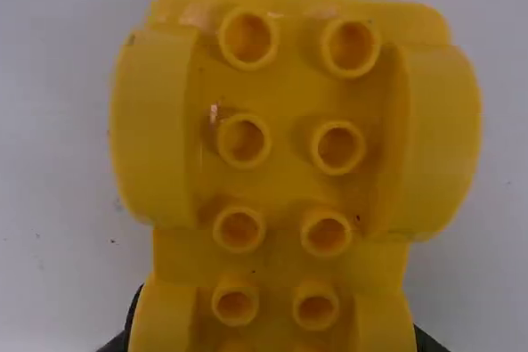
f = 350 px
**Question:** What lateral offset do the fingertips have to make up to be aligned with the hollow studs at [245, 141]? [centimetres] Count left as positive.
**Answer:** +0.4

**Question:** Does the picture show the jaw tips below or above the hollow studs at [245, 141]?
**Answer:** below

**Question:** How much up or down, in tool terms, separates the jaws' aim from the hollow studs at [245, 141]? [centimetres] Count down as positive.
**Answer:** -5.5

